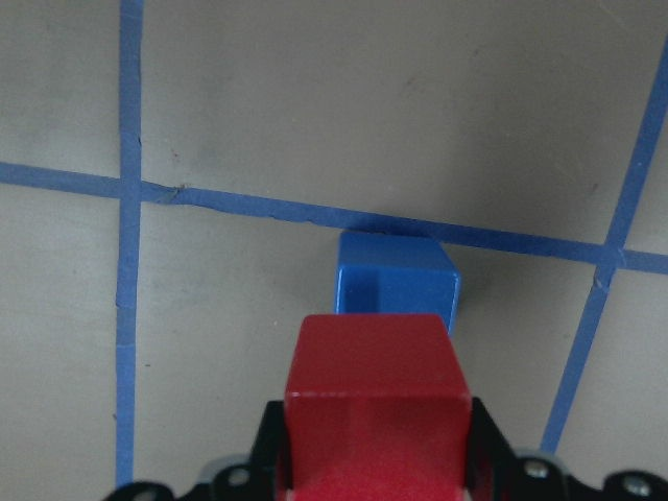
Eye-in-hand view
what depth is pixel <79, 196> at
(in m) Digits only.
0.234
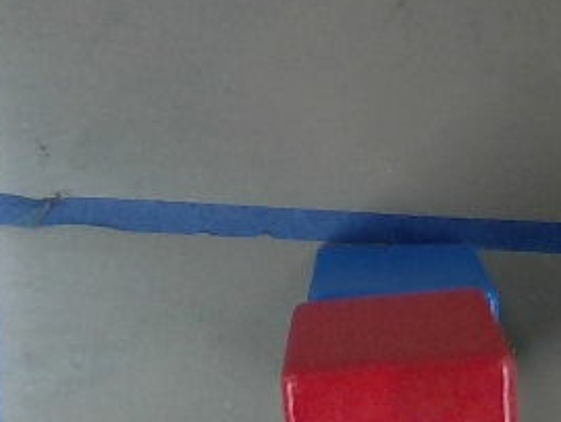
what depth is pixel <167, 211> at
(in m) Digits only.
0.294
